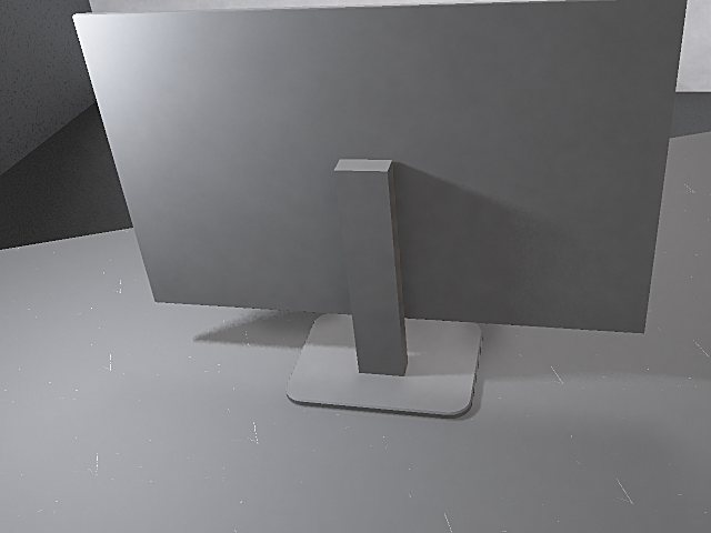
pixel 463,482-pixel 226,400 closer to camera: pixel 463,482
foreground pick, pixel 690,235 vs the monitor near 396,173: the monitor near 396,173
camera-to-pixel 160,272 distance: 98.2 cm
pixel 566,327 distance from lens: 89.1 cm
